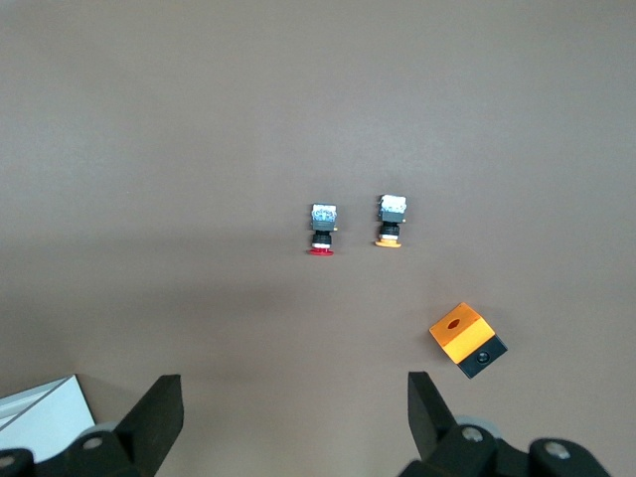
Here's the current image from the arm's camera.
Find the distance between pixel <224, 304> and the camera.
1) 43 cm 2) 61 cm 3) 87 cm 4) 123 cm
2
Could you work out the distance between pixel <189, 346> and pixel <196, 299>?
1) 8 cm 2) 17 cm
1
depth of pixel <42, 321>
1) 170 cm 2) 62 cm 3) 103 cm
2
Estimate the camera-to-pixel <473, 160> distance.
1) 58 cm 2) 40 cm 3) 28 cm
1
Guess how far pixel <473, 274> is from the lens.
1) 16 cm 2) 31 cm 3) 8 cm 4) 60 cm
4
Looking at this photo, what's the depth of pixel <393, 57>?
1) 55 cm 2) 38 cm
1
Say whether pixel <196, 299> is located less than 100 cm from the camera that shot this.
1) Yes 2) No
1
